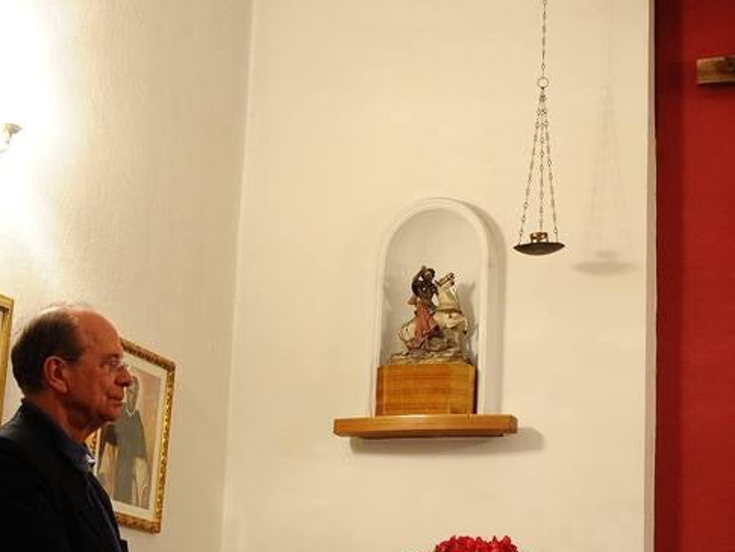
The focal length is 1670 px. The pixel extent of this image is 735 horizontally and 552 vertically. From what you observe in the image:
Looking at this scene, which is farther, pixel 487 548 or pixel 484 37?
pixel 484 37

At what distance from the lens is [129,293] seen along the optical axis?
661 cm

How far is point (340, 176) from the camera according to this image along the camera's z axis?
7446 mm

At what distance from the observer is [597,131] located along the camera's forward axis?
703 centimetres

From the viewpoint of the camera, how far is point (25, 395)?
3.78 m

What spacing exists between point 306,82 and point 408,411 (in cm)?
164

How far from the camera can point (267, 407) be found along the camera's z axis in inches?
288

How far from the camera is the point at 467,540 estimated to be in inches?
179

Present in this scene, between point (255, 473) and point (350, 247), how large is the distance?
3.46ft

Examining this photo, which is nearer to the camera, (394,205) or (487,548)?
(487,548)

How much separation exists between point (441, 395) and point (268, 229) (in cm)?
121

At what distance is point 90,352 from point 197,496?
3.24 m

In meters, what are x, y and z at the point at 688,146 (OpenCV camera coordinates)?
(1.35, -0.55, 6.99)

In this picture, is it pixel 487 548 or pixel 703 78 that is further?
pixel 703 78

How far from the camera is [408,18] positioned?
7.49m

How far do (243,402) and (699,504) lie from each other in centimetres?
205

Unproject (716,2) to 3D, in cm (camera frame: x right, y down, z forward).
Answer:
(149, -118, 709)

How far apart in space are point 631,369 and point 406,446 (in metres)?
1.00

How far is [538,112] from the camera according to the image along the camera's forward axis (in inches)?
282

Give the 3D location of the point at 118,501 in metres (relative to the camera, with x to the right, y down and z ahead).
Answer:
(-0.90, 0.83, 6.29)

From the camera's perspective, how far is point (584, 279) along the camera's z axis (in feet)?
22.7
